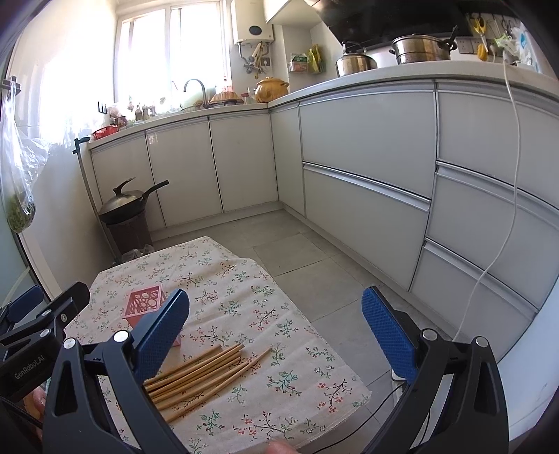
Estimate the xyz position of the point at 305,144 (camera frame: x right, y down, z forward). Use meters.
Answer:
(0.149, -0.431, 1.005)

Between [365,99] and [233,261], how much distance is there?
65.7cm

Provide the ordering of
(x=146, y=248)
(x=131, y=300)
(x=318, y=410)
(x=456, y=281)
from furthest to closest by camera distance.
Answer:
(x=146, y=248), (x=456, y=281), (x=131, y=300), (x=318, y=410)

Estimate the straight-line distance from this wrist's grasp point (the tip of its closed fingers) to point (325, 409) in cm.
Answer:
23.9

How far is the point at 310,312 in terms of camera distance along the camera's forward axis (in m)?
0.722

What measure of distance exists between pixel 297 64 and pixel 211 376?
1.867m

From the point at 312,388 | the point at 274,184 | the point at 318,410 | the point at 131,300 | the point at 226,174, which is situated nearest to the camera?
the point at 318,410

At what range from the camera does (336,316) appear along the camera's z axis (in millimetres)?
685

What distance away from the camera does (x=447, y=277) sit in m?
0.454

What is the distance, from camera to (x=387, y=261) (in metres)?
0.697

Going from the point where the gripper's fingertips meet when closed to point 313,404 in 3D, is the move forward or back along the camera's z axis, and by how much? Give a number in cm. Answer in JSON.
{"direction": "forward", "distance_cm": 9.8}

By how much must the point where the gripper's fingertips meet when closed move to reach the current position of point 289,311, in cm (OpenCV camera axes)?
(2.6, 12.2, 27.6)

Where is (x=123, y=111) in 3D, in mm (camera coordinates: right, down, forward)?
(-1308, -1023, 1281)

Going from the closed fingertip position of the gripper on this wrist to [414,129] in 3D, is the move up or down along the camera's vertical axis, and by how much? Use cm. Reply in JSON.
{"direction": "up", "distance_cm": 31.0}

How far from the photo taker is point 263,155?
4.535 feet

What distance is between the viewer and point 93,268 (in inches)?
31.79

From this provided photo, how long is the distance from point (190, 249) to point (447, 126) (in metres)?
0.812

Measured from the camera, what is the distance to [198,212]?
4.492 feet

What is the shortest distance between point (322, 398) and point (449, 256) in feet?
1.588

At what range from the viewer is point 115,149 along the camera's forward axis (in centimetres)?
97.2

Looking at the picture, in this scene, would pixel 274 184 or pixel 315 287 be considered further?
pixel 274 184

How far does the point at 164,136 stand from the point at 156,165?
0.606 feet

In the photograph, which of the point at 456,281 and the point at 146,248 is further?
the point at 146,248

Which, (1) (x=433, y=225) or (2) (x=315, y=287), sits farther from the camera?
(2) (x=315, y=287)

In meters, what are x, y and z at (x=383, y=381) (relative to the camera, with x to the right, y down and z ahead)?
(0.296, 0.416, 0.432)

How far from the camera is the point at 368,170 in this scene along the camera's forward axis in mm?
670

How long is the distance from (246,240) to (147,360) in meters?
1.191
